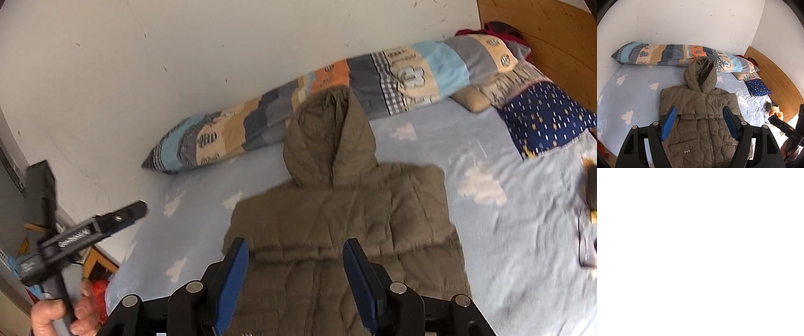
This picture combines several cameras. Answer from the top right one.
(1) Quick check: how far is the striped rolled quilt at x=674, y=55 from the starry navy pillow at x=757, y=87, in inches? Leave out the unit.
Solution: 36.8
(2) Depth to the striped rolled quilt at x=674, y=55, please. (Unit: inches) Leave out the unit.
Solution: 27.7
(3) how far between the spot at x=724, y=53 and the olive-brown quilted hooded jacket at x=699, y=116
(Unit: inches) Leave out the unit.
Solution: 37.6
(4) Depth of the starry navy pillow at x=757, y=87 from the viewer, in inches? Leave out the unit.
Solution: 28.3
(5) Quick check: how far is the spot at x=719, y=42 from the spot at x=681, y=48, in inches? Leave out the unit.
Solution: 22.6
